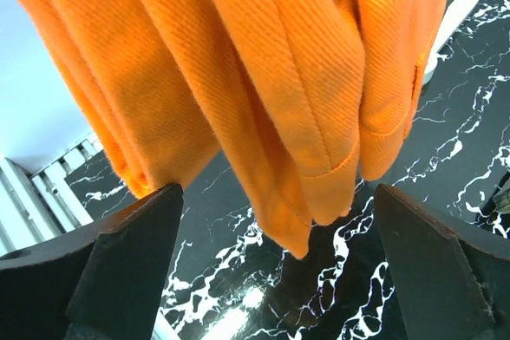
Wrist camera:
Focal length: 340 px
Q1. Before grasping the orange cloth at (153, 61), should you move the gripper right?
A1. no

